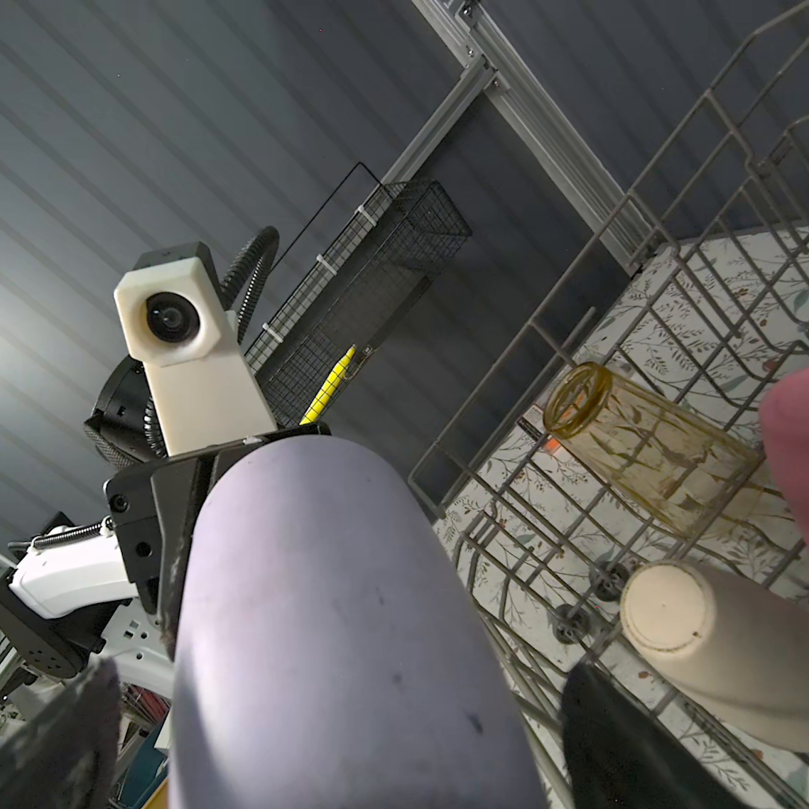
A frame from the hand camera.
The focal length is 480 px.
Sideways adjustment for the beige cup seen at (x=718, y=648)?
Taken left-right from the claw, the beige cup seen at (x=718, y=648) is located 19 cm right.
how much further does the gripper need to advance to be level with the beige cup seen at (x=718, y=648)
To be level with the beige cup seen at (x=718, y=648), the gripper must still advance 10 cm.
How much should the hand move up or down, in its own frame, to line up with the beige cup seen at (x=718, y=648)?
For the arm to point straight at the beige cup seen at (x=718, y=648), its up/down shift in the end effector's frame is 12 cm down.
